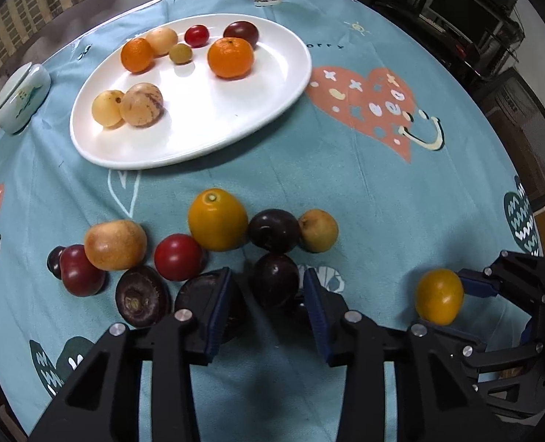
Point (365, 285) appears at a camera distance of 0.149 m.
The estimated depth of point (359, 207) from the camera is 0.166 m.
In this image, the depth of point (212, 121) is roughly 0.172 m.
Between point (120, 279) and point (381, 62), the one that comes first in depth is point (120, 279).
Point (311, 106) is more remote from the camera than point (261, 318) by 0.049 m.
